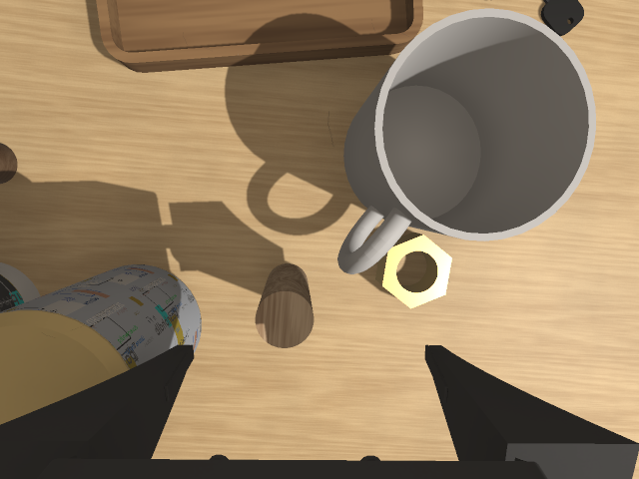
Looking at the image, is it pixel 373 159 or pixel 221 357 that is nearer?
pixel 373 159

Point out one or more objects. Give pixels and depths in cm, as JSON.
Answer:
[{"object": "mug", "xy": [468, 135], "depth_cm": 24.7}, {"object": "cylinder", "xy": [285, 307], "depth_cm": 17.7}, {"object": "can", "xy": [91, 334], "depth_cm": 14.3}, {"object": "nut", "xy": [430, 277], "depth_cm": 24.7}]

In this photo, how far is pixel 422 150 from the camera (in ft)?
0.81

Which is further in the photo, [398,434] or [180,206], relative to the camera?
[398,434]

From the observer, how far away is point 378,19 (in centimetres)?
23.8

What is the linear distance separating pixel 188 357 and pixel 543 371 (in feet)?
0.76

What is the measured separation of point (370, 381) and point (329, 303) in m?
0.06

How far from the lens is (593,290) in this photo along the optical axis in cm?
26.7

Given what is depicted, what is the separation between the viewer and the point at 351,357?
0.856 ft

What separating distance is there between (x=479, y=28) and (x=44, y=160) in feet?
0.79

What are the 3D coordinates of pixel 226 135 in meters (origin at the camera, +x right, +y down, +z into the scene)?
(-0.056, -0.062, 0.242)

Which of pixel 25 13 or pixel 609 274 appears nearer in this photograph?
pixel 25 13

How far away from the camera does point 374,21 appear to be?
0.782ft

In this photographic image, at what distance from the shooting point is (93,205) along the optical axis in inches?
9.51

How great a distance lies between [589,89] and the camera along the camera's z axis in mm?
156

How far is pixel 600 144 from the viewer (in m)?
0.26

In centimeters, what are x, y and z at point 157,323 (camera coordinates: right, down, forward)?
(-7.4, 3.8, 18.4)
